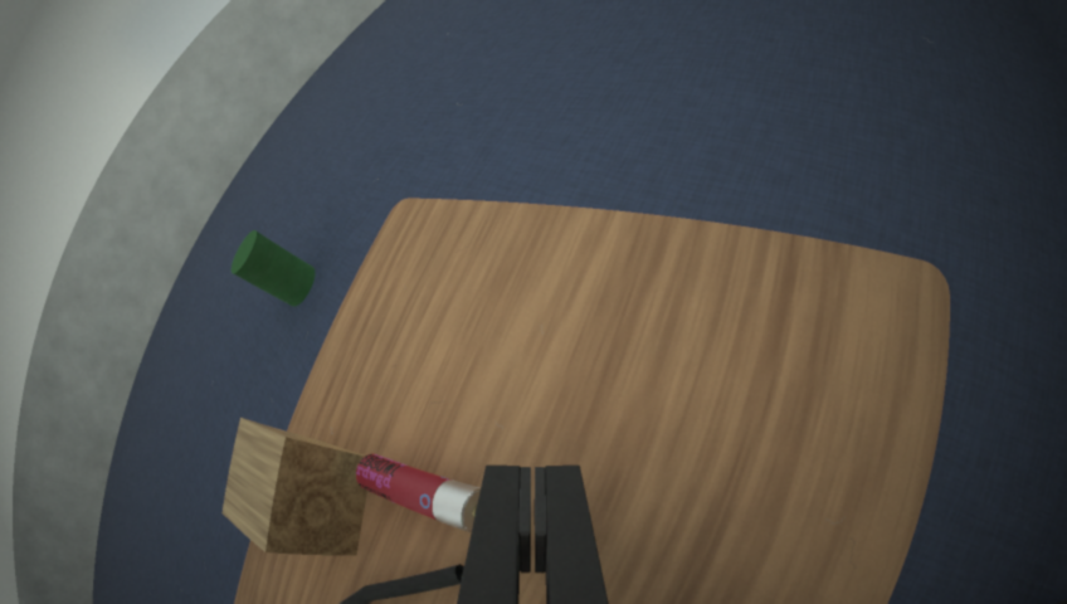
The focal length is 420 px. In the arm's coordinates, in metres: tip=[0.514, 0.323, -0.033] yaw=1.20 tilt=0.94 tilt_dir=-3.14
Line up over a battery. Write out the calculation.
Battery: at (419, 491)
Going straight down, the gripper lands at: (567, 490)
Error right in the image ~ -0.043 m
Error up in the image ~ -0.002 m
Image right, in the arm's axes = (cos(yaw), sin(yaw)) = (cos(1.20), sin(1.20)) = (0.362, 0.932)
Image up, in the arm's axes = (-sin(yaw), cos(yaw)) = (-0.932, 0.362)
Move = error right * image right + error up * image up = -0.043 * (0.362, 0.932) + (-0.002) * (-0.932, 0.362) = (-0.014, -0.041) m
Target = tip + move = (0.514, 0.323) + (-0.014, -0.041) = (0.500, 0.282) m
Length of the move = sqrt((-0.014)**2 + (-0.041)**2) = 0.043 m
Already lined up (within 0.02 m)? 0.043 >= 0.02, so no
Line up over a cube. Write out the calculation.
Cube: at (293, 492)
Going straight down, the gripper lands at: (567, 490)
Error right in the image ~ -0.084 m
Error up in the image ~ -0.007 m
Image right, in the arm's axes = (cos(yaw), sin(yaw)) = (cos(1.20), sin(1.20)) = (0.362, 0.932)
Image up, in the arm's axes = (-sin(yaw), cos(yaw)) = (-0.932, 0.362)
Move = error right * image right + error up * image up = -0.084 * (0.362, 0.932) + (-0.007) * (-0.932, 0.362) = (-0.024, -0.081) m
Target = tip + move = (0.514, 0.323) + (-0.024, -0.081) = (0.490, 0.242) m
Length of the move = sqrt((-0.024)**2 + (-0.081)**2) = 0.084 m
Already lined up (within 0.02 m)? 0.084 >= 0.02, so no
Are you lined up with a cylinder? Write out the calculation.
Cylinder: at (273, 269)
Going straight down, the gripper lands at: (567, 490)
Error right in the image ~ -0.161 m
Error up in the image ~ 0.107 m
Image right, in the arm's axes = (cos(yaw), sin(yaw)) = (cos(1.20), sin(1.20)) = (0.362, 0.932)
Image up, in the arm's axes = (-sin(yaw), cos(yaw)) = (-0.932, 0.362)
Move = error right * image right + error up * image up = -0.161 * (0.362, 0.932) + 0.107 * (-0.932, 0.362) = (-0.158, -0.111) m
Target = tip + move = (0.514, 0.323) + (-0.158, -0.111) = (0.356, 0.212) m
Length of the move = sqrt((-0.158)**2 + (-0.111)**2) = 0.193 m
Lined up (within 0.02 m)? 0.193 >= 0.02, so no
